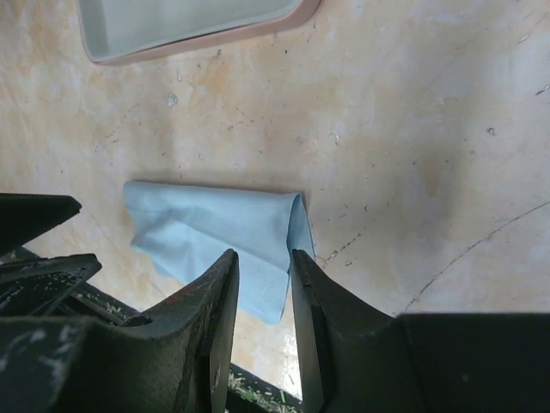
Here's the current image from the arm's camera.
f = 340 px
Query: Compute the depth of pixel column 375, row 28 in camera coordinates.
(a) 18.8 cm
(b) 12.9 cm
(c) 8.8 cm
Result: (b)
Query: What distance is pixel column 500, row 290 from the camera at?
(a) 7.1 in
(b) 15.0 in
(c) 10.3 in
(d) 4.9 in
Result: (d)
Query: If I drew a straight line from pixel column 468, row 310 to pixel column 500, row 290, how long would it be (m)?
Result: 0.014 m
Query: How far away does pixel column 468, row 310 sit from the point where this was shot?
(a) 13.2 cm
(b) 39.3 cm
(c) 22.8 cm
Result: (a)
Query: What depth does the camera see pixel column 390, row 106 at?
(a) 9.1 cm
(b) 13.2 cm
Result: (b)
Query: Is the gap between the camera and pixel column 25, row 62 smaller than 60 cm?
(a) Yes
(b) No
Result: (a)
